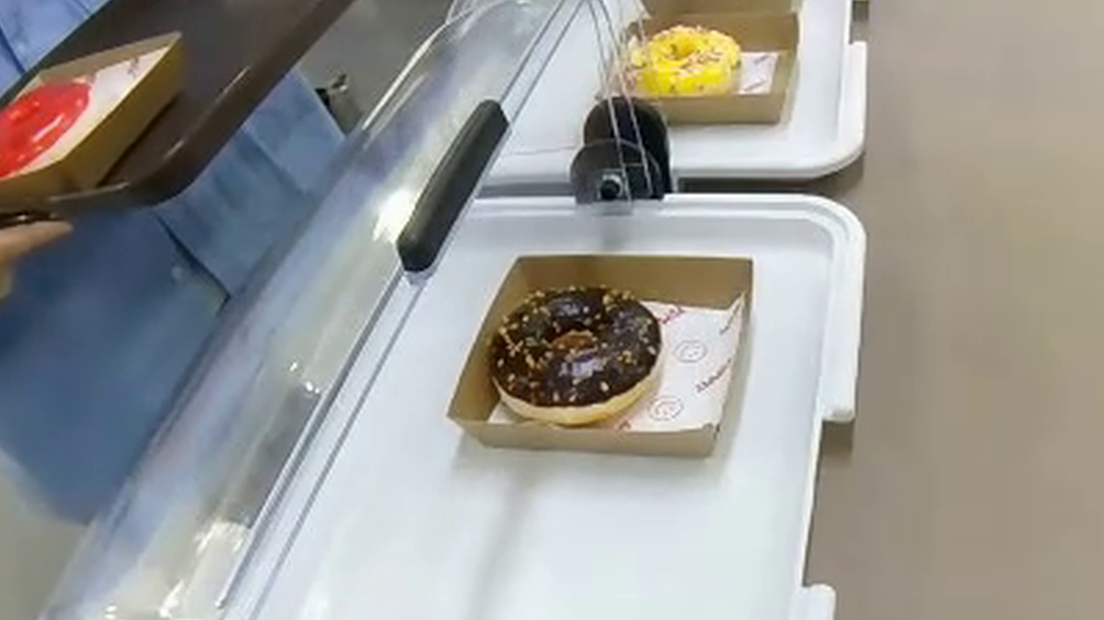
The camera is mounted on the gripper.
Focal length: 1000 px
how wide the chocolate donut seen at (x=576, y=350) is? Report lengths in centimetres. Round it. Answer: 9 cm.
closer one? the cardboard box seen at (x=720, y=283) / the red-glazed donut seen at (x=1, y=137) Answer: The red-glazed donut.
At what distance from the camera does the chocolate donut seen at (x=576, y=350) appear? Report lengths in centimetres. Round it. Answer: 52 cm.
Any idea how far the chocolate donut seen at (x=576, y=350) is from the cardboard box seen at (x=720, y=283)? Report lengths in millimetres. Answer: 99 mm.
